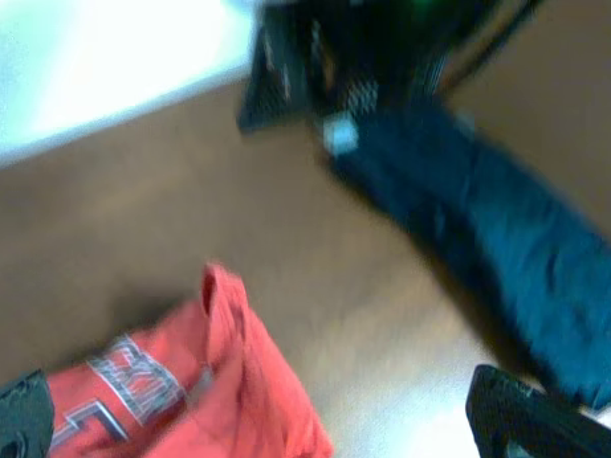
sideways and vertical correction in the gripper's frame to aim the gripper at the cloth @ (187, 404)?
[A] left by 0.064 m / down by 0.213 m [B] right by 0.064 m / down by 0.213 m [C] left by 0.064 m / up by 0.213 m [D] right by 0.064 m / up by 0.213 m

A

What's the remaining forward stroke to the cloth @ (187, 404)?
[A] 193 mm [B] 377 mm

A

